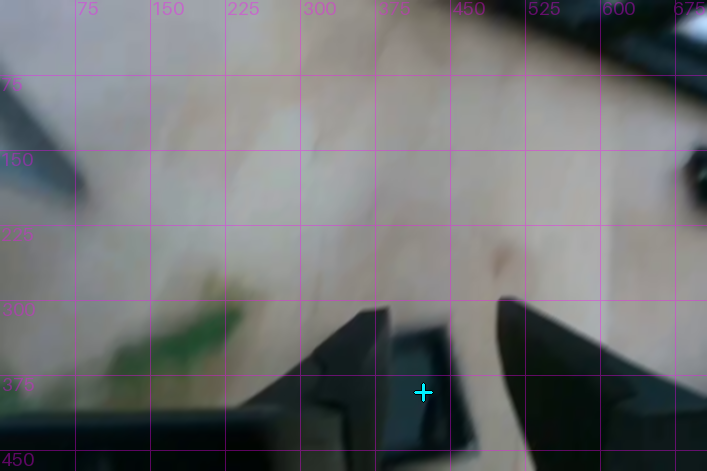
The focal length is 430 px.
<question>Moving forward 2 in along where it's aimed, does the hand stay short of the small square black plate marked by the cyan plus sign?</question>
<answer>yes</answer>
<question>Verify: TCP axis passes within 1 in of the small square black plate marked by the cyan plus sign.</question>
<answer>no</answer>
